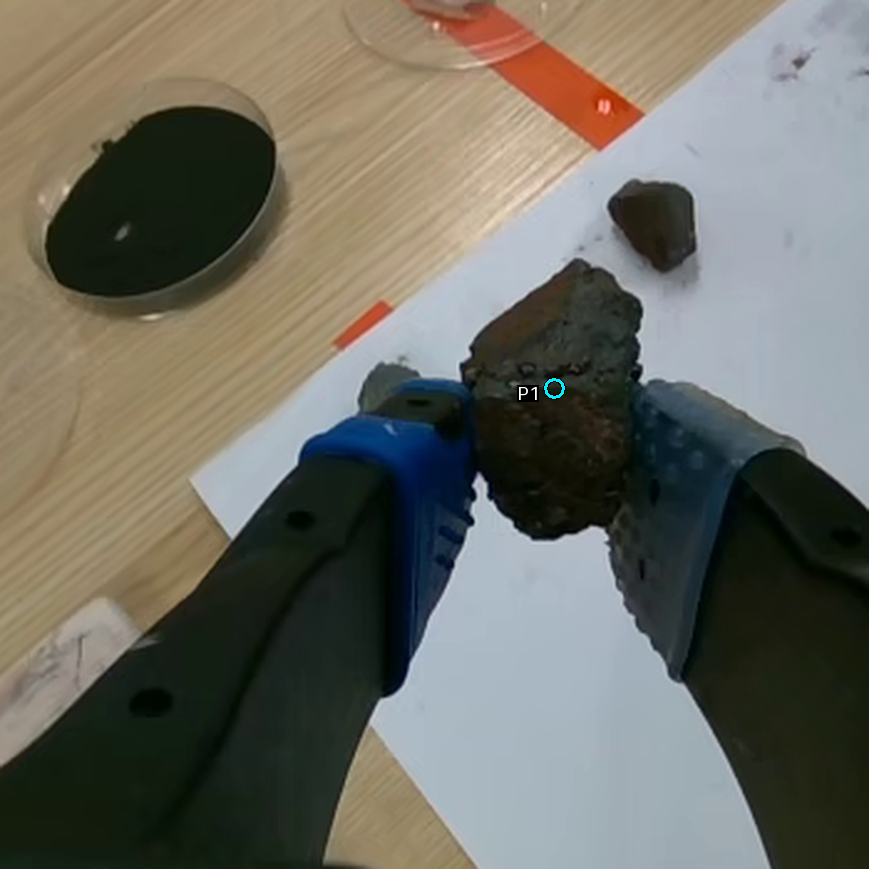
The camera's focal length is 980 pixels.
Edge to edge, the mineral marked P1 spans 2 centimeters.
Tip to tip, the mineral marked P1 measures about 4 centimeters.
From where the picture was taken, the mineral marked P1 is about 12 centimeters away.
